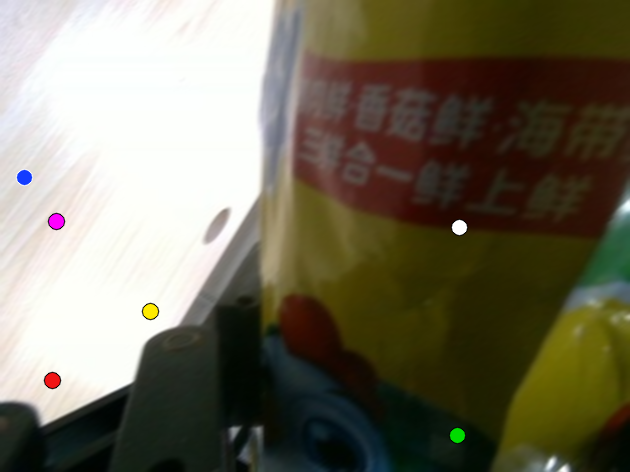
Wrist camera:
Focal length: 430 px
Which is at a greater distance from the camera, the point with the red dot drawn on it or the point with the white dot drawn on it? point with the red dot drawn on it
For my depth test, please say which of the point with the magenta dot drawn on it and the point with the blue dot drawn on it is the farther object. point with the magenta dot drawn on it
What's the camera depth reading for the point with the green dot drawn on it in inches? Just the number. 2.3
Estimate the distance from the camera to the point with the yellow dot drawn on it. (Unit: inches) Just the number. 18.9
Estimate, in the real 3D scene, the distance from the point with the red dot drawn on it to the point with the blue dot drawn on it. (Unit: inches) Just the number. 8.3
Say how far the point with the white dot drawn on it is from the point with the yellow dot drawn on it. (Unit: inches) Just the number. 18.8
